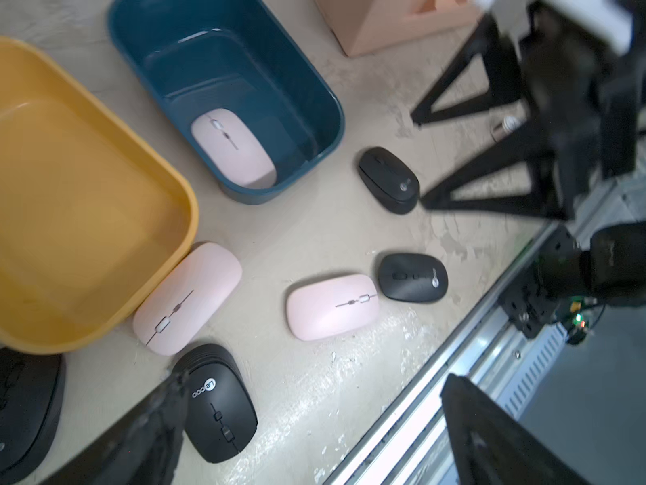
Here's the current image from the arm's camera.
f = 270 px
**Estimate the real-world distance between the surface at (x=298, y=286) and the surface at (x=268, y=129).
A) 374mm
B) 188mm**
B)

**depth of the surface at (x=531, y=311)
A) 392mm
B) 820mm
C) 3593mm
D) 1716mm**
A)

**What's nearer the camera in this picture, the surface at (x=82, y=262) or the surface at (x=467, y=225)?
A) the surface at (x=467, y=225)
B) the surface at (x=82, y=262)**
B)

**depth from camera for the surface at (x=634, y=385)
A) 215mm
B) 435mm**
B)

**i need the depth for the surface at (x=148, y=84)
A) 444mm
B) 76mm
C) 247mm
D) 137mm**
C)

